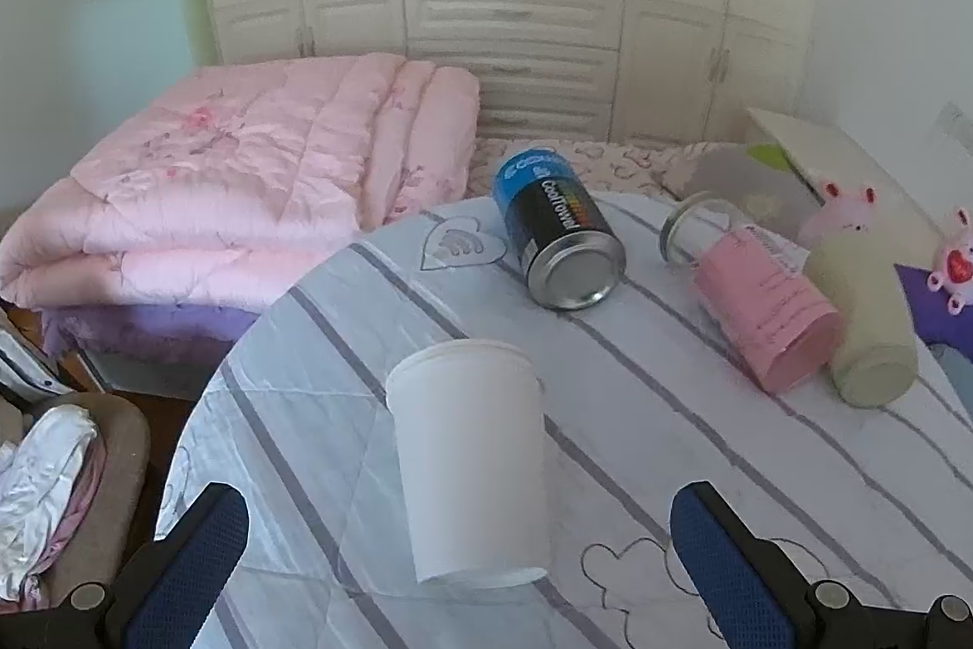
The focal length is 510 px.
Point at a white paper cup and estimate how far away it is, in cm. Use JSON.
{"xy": [472, 458], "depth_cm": 18.8}
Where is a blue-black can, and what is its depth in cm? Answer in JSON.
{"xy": [559, 238], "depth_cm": 28.1}
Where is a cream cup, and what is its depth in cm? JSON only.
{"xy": [866, 325], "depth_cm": 23.4}
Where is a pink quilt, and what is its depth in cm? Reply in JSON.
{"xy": [252, 192], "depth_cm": 75.2}
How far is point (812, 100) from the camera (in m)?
1.429
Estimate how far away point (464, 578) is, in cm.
20.2
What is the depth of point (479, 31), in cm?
158.8
